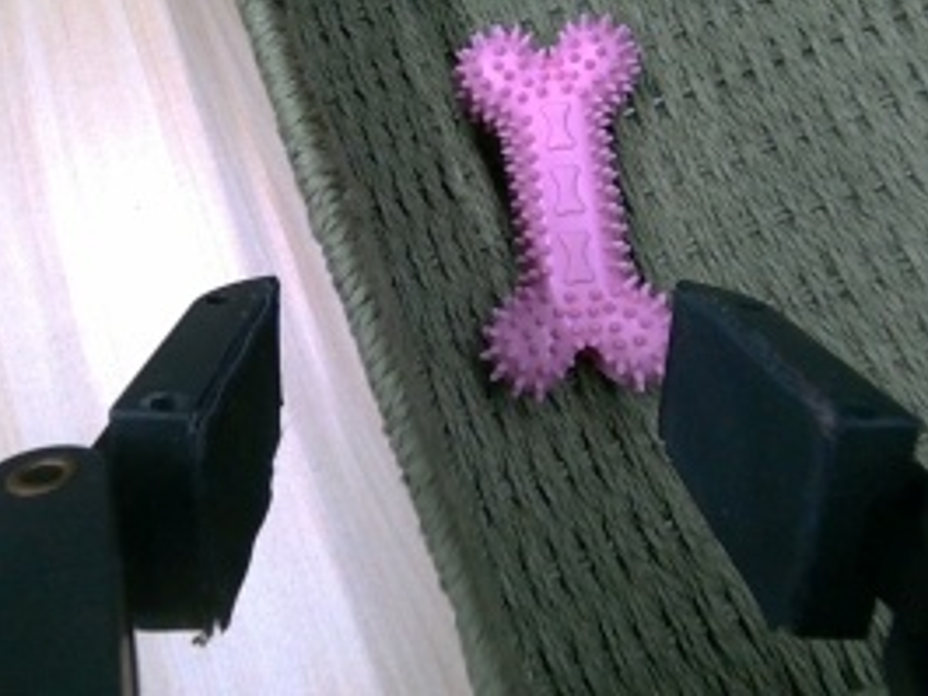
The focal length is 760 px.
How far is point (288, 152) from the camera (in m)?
0.143
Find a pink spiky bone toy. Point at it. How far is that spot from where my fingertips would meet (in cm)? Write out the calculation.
Where the fingertips would meet: pixel (458, 320), depth ≈ 11.2 cm
Pink spiky bone toy: pixel (569, 208), depth ≈ 22.3 cm
Ahead = object depth − fingertip depth = 22.3 − 11.2 = 11.1 cm
Right of the fingertips ≈ 4.1 cm
Down from the fingertips ≈ -2.6 cm
Distance = √(ahead² + right² + down²) = √(11.1² + 4.1² + (-2.6)²) = 12.1 cm
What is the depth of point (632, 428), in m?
0.234
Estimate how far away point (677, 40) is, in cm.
26.1
